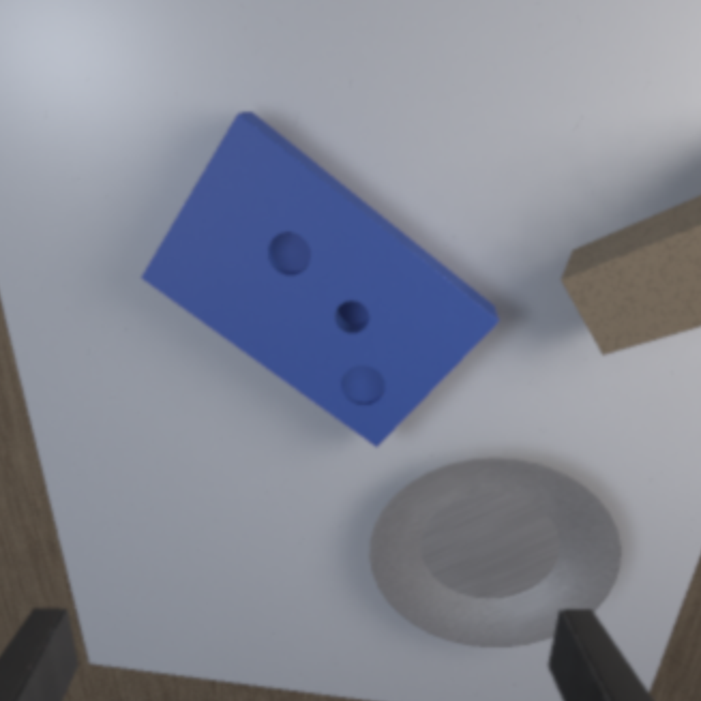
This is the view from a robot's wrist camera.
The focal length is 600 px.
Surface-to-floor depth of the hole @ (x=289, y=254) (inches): 0.4
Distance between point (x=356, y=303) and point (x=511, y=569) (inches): 10.6
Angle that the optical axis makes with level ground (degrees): 67
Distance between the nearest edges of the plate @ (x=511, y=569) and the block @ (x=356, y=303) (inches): 1.8
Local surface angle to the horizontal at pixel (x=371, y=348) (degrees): 0
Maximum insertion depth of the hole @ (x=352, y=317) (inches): 0.7
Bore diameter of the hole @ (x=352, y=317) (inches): 0.9
